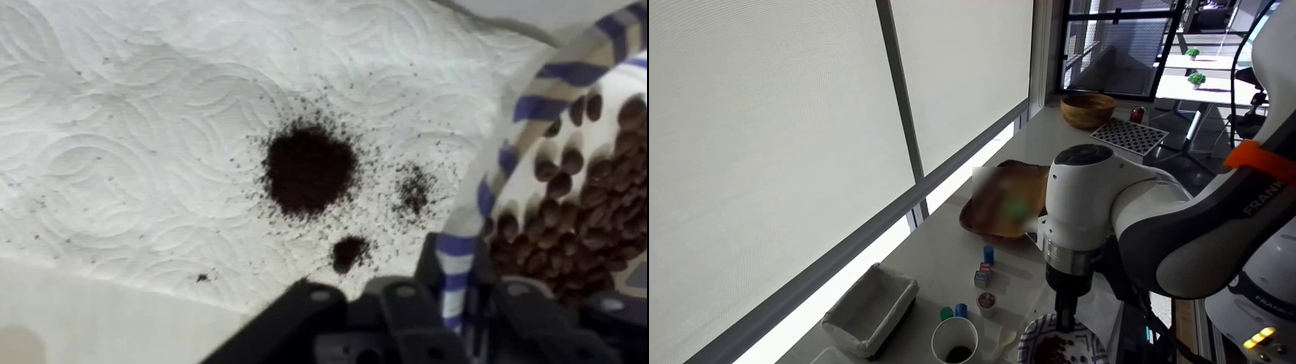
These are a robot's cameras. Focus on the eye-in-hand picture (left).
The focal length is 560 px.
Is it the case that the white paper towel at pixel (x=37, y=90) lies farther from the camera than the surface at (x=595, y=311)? yes
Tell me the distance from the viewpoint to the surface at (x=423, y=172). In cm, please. Looks like 28.5 cm.
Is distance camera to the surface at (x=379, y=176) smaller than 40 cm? yes
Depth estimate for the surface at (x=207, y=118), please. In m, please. 0.270 m from the camera.
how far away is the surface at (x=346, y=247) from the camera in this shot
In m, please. Roughly 0.293 m from the viewpoint.
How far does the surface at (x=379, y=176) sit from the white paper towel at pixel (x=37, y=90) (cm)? Best guess: 16.2 cm.
